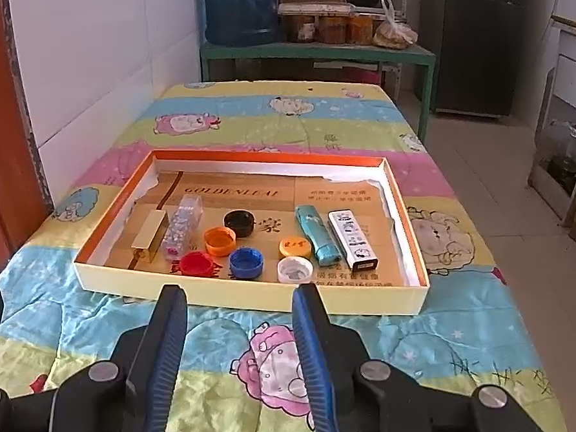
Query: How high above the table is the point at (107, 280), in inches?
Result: 0.7
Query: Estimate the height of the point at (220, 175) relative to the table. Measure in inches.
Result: 0.0
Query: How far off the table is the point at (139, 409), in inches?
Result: 6.8
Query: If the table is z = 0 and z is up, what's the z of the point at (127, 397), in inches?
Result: 6.8
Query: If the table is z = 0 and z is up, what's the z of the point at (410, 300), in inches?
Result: 0.7
